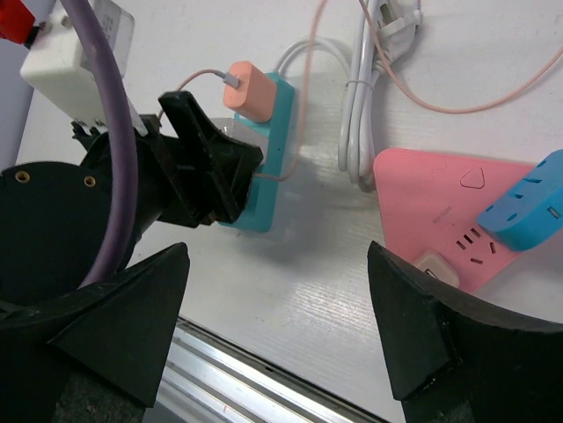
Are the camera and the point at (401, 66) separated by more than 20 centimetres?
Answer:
yep
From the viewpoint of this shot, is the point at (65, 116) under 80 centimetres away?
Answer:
yep
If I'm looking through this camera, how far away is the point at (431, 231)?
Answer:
24.5 centimetres
